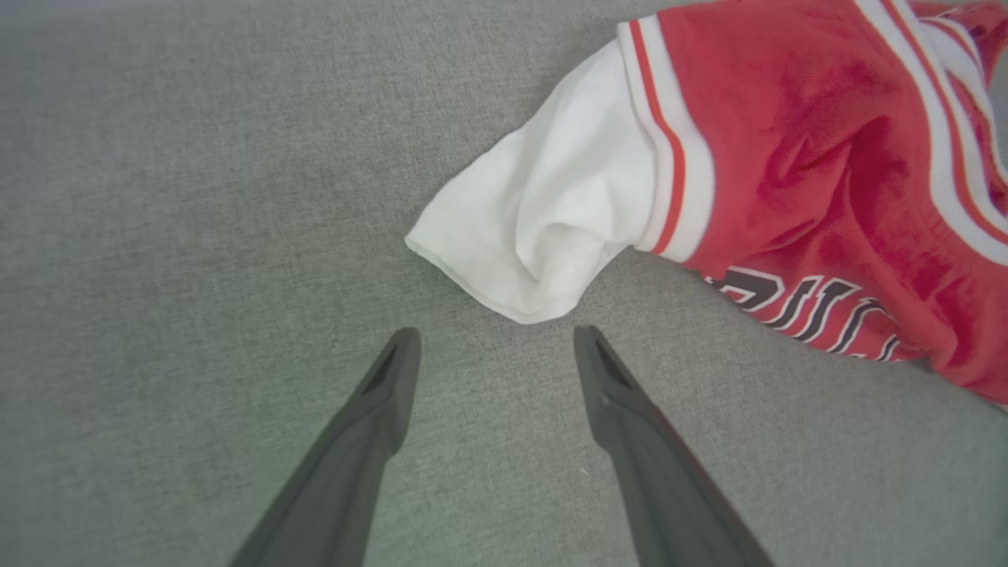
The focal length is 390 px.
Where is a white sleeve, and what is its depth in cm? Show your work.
Pixel: (537, 215)
Edge pixels: (462, 288), (641, 127)
Span in pixels = √((641 - 462)² + (288 - 127)²) = 241 px
Actual span ≈ 8.9 cm
Depth = focal length × actual span / span in pixels = 390 × 8.9 / 241 = 14.4 cm
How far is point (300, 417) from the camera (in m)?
0.143
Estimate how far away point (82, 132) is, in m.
0.135
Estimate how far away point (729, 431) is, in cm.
18.2
